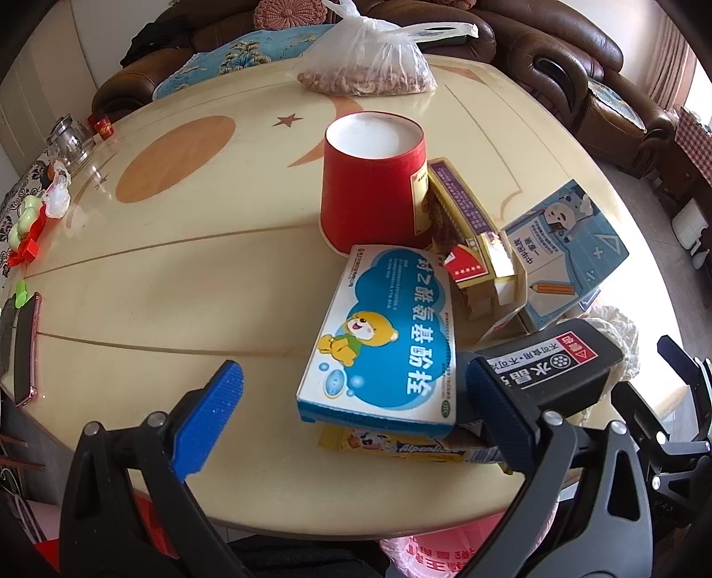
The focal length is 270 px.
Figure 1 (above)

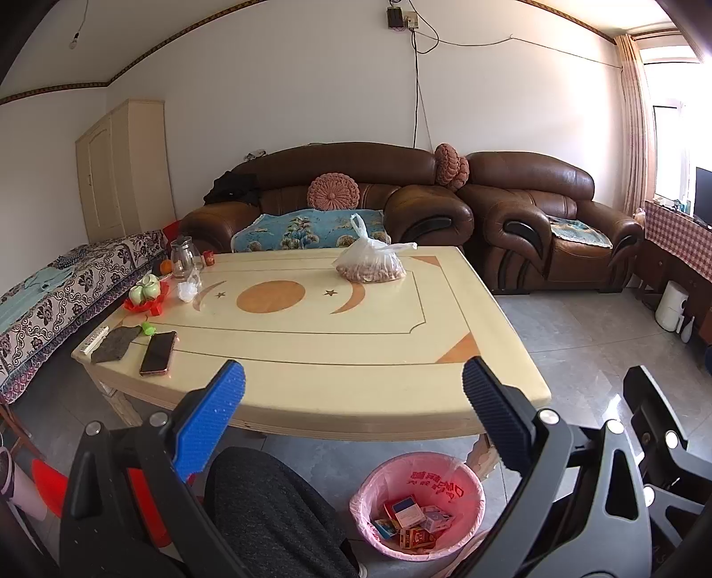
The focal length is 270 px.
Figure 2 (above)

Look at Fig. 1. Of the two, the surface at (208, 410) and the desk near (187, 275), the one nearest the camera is the surface at (208, 410).
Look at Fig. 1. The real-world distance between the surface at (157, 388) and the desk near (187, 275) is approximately 4 inches.
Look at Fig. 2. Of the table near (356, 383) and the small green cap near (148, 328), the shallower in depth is the table.
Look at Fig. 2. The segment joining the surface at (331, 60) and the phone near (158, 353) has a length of 95 inches.
